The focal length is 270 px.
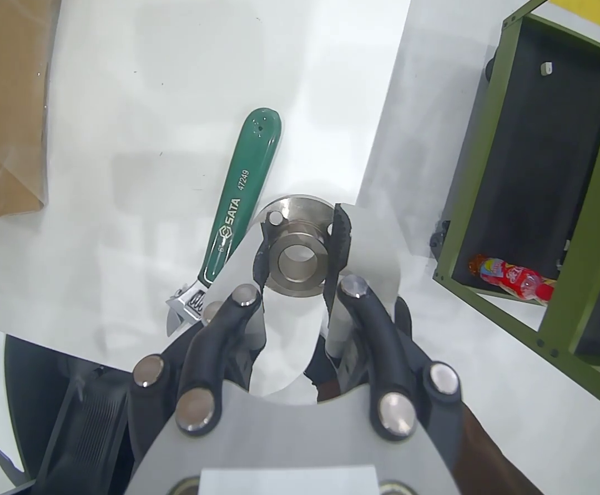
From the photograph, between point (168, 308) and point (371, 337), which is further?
point (168, 308)

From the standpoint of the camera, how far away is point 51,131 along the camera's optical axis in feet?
0.494

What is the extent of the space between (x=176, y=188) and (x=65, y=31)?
0.370ft

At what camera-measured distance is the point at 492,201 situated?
607mm

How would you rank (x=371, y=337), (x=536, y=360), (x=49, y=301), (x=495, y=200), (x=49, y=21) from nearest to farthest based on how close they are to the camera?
(x=371, y=337)
(x=49, y=21)
(x=49, y=301)
(x=495, y=200)
(x=536, y=360)

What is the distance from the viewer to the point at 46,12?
12.6 centimetres

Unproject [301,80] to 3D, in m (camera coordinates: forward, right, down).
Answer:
(0.143, 0.000, -0.094)

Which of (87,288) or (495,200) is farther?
(495,200)

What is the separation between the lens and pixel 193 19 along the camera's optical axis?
13.5 centimetres

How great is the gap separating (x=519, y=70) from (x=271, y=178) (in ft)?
2.455

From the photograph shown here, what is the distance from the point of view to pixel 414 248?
78.1 cm

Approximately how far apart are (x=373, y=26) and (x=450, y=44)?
29.77 inches

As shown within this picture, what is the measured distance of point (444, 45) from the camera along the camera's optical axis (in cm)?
64.4

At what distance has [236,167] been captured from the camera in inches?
5.53

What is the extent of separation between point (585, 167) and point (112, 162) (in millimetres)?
934

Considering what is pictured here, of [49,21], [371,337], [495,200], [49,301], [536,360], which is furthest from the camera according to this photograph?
[536,360]

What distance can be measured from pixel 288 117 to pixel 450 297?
0.852 meters

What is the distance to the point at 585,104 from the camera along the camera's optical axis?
1.770 ft

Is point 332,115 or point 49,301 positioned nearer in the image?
point 332,115

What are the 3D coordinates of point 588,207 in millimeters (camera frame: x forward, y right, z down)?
(328, 398, -53)

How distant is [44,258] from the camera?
170mm

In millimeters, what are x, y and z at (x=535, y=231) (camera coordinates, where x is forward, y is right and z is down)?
(623, 586, -38)

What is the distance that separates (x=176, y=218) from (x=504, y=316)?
52.6 cm
